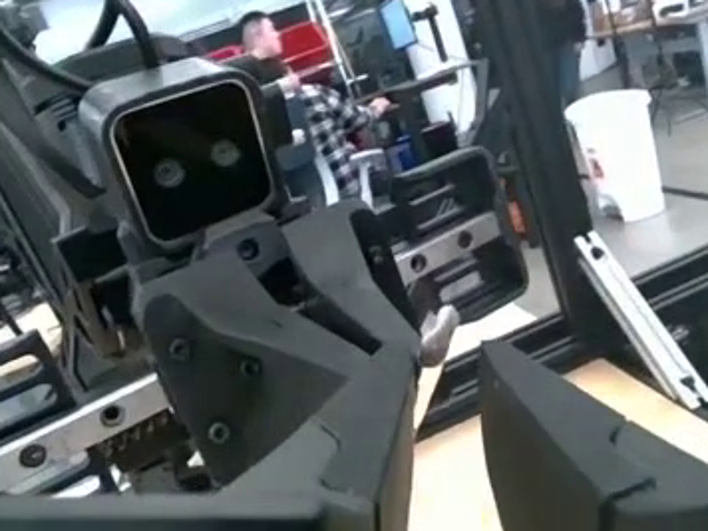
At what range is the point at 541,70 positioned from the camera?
1.511 feet

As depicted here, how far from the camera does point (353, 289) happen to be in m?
0.17

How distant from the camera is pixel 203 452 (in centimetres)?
16.9

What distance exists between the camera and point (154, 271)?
194 mm

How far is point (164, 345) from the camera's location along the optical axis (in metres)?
0.17

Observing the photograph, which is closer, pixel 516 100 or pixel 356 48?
pixel 516 100

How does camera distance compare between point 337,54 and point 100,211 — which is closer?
point 100,211

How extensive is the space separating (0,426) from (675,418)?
0.40 m

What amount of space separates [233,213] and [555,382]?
0.444 ft

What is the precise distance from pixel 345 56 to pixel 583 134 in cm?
145.8

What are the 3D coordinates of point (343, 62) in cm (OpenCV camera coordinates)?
(-5.7, -117.3, 372.6)

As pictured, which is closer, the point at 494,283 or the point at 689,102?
the point at 494,283

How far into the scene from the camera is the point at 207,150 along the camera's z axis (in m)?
0.19

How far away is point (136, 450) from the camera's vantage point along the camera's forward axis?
0.595 feet

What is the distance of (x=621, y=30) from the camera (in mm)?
4041

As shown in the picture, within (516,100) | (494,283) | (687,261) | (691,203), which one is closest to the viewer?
(494,283)

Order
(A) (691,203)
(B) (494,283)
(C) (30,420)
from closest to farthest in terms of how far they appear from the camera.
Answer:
(C) (30,420) < (B) (494,283) < (A) (691,203)

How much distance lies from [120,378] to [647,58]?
4.52m

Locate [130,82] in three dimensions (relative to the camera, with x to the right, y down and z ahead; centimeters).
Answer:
(-6.9, -5.7, 20.2)

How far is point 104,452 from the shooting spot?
0.593 ft

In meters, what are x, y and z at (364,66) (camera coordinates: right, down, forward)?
(0.069, -1.147, 3.710)

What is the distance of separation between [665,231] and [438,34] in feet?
5.52

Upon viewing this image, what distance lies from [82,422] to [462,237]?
127mm
